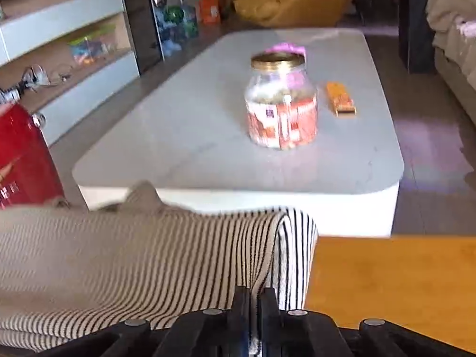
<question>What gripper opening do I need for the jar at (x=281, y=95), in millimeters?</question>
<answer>114</answer>
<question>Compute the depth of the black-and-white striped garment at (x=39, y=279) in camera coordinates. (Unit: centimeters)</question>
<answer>16.7</answer>
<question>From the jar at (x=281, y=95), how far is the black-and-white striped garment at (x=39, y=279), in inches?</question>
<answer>17.9</answer>
